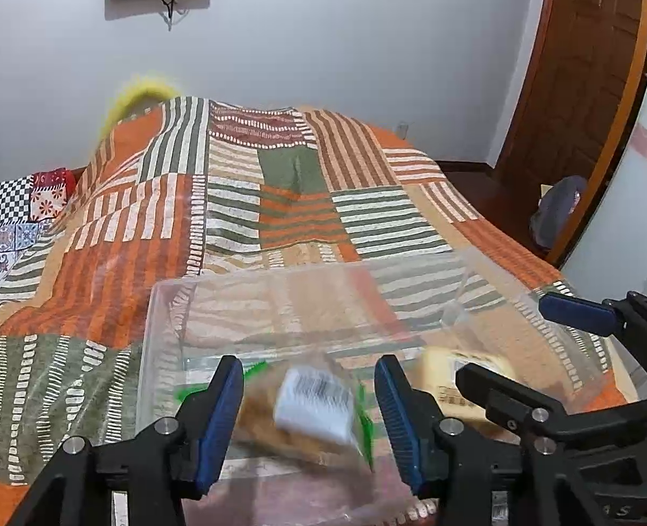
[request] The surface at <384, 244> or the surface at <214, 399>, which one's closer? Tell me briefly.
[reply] Going with the surface at <214, 399>.
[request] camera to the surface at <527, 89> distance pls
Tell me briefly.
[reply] Close to 1602 millimeters.
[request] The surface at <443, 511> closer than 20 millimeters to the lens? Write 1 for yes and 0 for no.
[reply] 0
